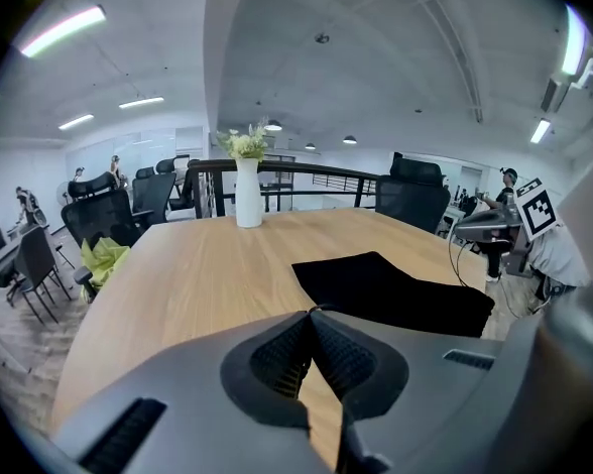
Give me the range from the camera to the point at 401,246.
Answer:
approximately 45.9 cm
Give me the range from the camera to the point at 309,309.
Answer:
approximately 22.9 cm
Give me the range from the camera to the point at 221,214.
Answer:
approximately 102.3 cm
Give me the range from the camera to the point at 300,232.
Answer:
approximately 51.8 cm
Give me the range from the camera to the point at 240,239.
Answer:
approximately 44.5 cm
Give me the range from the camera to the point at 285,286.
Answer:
approximately 27.5 cm
